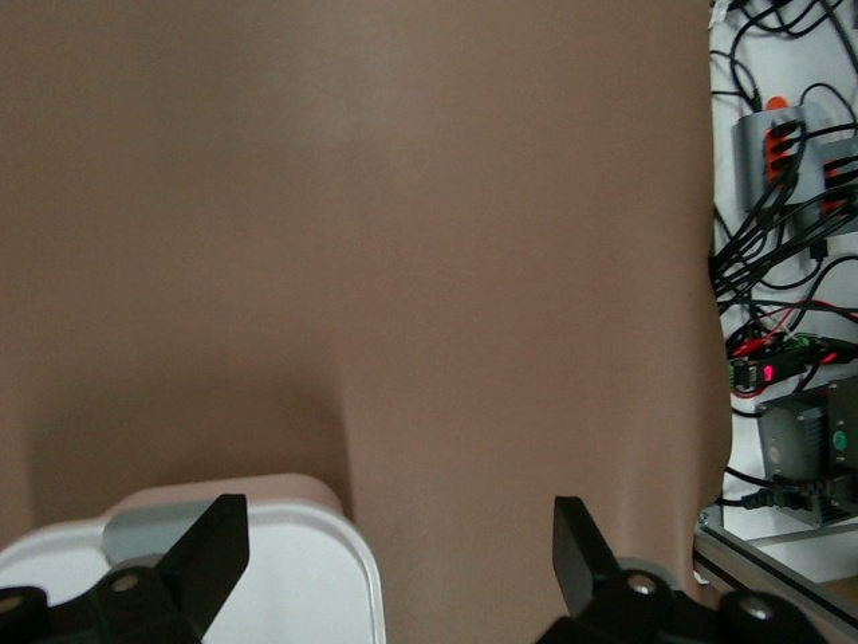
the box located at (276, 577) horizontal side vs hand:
left
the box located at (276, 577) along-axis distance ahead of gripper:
13.3 centimetres
